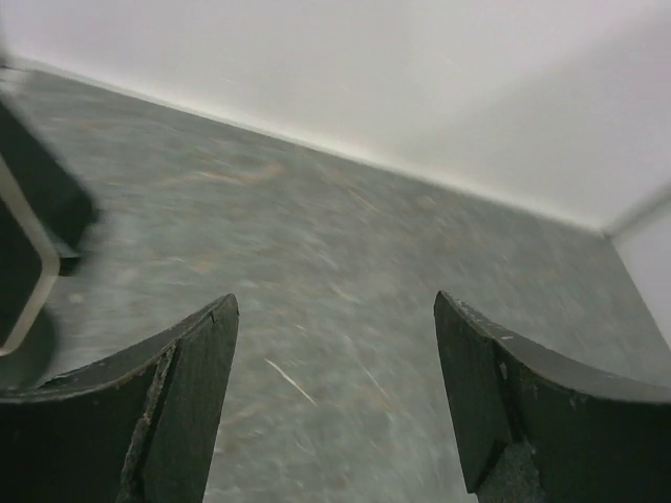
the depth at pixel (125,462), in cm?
7.2 cm.
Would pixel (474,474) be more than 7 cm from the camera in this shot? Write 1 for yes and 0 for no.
1
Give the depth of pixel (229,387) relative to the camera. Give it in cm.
41.1 cm.
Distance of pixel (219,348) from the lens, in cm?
12.7 cm.
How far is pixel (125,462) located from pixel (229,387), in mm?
360 mm.
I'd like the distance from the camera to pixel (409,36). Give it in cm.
57.0 cm.
